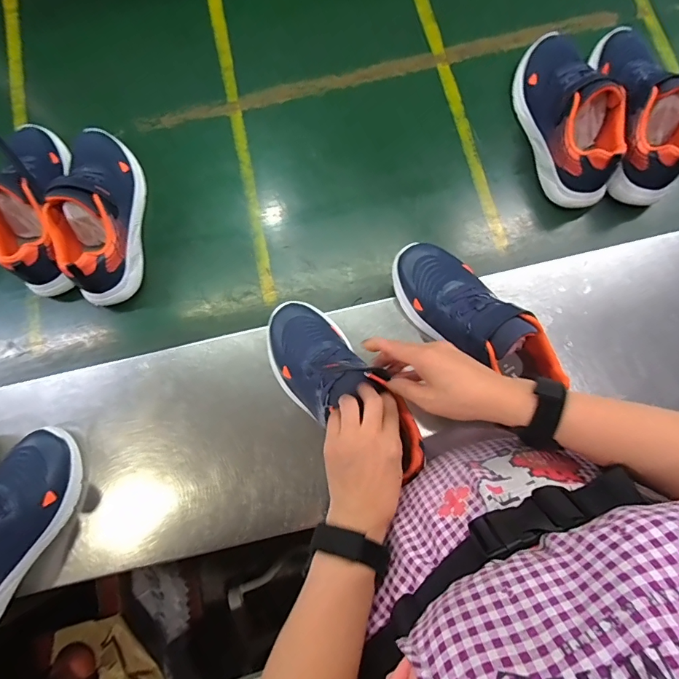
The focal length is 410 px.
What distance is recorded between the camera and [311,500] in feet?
1.708

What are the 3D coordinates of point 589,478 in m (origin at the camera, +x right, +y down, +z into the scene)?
(0.211, 0.117, 0.349)

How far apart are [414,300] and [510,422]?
216 millimetres

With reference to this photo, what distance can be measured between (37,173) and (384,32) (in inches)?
23.11

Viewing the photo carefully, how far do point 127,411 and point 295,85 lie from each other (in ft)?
1.903

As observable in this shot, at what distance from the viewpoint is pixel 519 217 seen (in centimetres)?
62.4

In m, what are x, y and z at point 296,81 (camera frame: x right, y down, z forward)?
(-0.073, -0.433, 0.694)

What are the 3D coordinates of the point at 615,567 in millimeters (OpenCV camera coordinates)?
(144, 119, 215)

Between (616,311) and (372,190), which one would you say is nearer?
(616,311)

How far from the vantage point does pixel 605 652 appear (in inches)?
7.26

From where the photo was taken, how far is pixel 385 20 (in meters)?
0.699

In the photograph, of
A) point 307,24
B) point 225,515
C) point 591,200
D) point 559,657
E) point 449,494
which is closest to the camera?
point 559,657

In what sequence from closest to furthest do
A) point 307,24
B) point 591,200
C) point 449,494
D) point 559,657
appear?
1. point 559,657
2. point 449,494
3. point 591,200
4. point 307,24

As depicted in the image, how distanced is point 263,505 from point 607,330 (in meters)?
0.514

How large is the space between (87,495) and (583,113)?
85.2cm

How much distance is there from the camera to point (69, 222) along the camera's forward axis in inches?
22.25

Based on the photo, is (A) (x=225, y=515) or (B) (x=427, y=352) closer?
(B) (x=427, y=352)

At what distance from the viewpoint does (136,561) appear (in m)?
0.525

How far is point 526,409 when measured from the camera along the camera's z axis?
0.346 meters

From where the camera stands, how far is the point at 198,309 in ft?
1.972

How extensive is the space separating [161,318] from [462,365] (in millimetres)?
434

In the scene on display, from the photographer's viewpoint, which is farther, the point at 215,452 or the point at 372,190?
the point at 372,190

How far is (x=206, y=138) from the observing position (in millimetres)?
673
